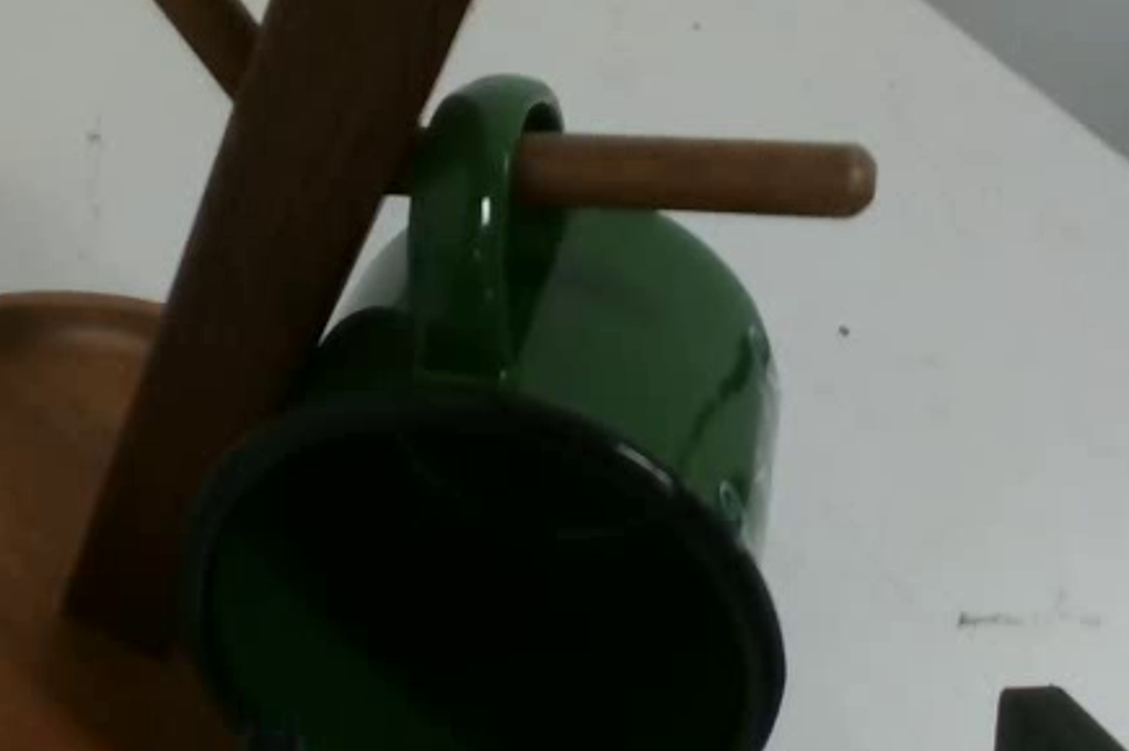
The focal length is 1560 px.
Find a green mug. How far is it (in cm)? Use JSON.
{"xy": [472, 571], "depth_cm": 28.2}
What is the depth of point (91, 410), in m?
0.328
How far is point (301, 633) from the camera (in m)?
0.261
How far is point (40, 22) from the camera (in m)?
0.403
